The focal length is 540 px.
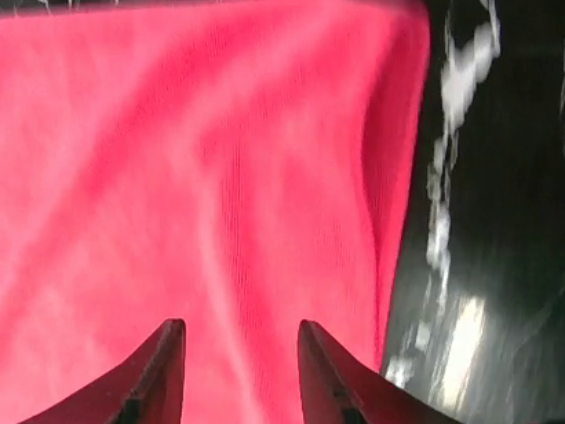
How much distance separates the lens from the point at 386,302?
216 millimetres

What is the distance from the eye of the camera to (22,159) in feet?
0.898

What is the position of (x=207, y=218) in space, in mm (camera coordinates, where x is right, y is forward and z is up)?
(-33, 236, -3)

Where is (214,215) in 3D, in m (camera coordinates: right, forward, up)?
(-0.030, 0.235, -0.002)

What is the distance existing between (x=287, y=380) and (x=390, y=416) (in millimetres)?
163

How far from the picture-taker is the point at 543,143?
0.187 meters

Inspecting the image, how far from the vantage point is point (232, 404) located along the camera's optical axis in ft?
0.821

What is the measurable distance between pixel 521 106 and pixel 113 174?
6.75 inches

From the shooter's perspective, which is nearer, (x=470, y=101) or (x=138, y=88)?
(x=470, y=101)

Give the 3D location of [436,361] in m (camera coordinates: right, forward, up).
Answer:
(0.061, 0.215, -0.060)

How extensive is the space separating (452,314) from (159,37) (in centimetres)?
16.4

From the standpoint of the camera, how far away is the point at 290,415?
240 millimetres

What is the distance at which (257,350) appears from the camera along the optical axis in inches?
9.41

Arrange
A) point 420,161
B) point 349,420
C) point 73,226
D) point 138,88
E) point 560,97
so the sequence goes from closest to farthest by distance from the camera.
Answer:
1. point 349,420
2. point 560,97
3. point 420,161
4. point 138,88
5. point 73,226

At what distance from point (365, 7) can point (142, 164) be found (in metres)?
0.115

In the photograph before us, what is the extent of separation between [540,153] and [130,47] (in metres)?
0.167

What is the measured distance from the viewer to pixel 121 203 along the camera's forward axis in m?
0.253

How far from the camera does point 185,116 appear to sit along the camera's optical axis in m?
0.231

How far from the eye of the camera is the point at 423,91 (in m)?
0.198

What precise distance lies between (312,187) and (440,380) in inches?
3.67

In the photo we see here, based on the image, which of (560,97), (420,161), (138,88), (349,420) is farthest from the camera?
(138,88)

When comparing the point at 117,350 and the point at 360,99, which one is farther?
the point at 117,350

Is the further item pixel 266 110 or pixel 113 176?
pixel 113 176
